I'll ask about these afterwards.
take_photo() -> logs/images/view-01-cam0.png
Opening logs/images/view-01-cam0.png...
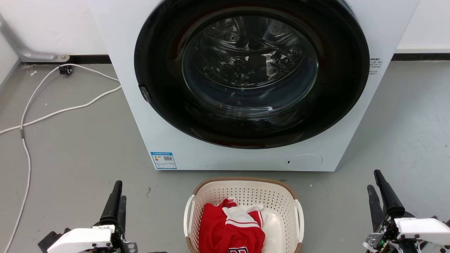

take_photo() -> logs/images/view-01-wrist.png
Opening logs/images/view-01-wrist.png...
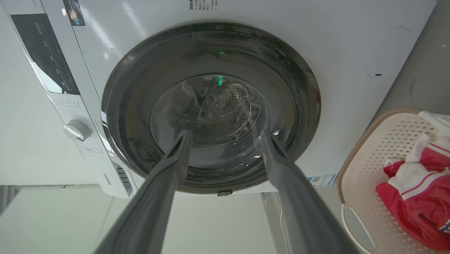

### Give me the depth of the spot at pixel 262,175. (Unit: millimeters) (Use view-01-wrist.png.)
488 mm.

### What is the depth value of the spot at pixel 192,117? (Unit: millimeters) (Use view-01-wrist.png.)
468 mm.

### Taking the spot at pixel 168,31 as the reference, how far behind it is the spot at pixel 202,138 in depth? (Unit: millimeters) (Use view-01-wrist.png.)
221 mm.

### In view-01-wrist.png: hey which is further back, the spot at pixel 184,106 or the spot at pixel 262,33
The spot at pixel 184,106.

